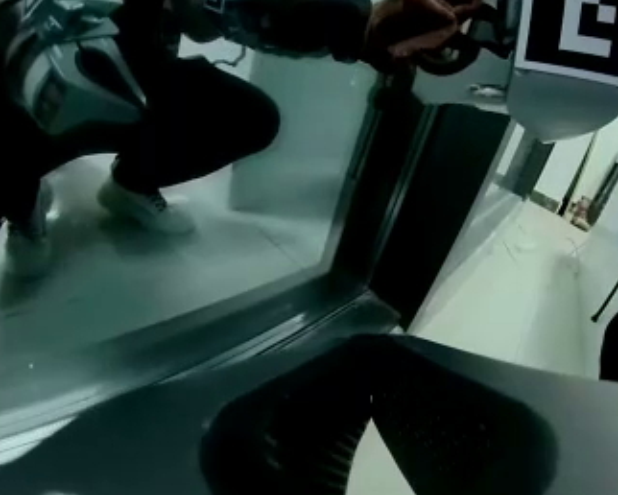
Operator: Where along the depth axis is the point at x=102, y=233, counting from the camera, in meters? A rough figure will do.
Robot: roughly 0.69 m
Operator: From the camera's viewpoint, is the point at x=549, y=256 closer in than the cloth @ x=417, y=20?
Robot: nope
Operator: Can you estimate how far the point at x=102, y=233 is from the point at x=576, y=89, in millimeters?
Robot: roughly 883 mm
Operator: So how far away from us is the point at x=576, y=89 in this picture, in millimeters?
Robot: roughly 73 mm
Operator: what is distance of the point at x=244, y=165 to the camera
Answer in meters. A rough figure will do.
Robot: roughly 0.87 m
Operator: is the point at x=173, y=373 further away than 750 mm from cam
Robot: nope
